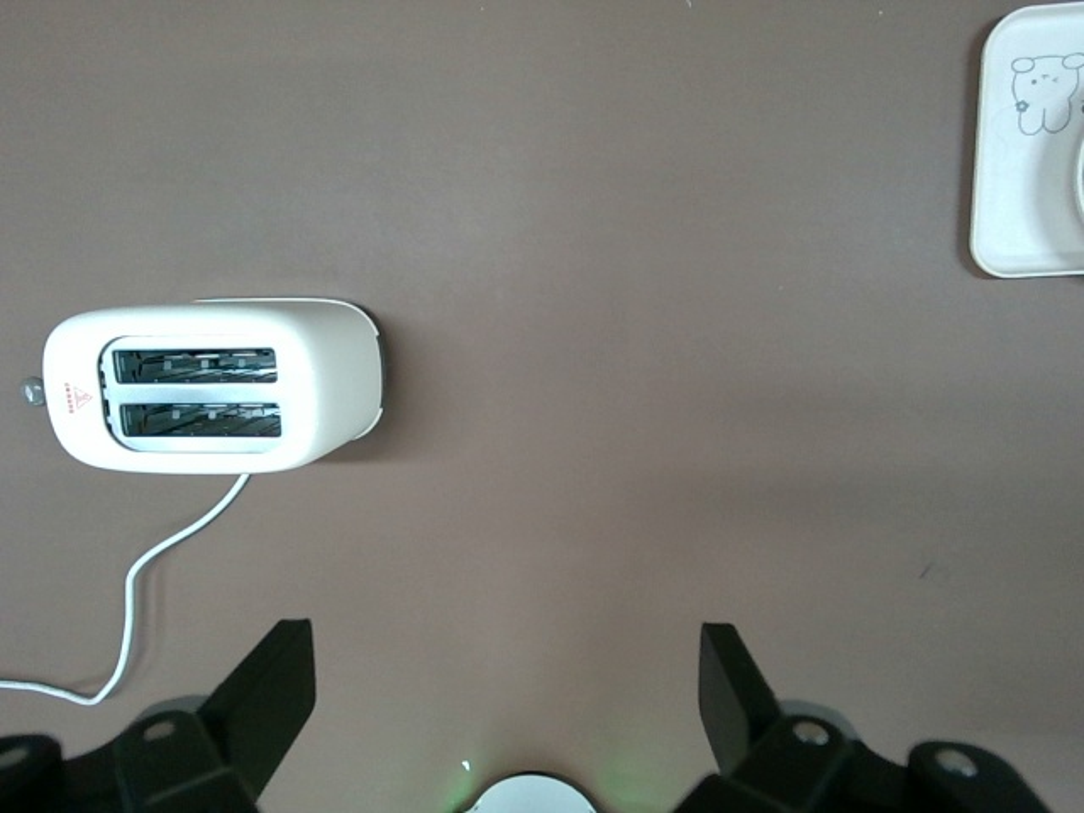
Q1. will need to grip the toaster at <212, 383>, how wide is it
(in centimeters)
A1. 13.4

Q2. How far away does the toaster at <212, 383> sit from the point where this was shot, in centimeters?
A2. 50.0

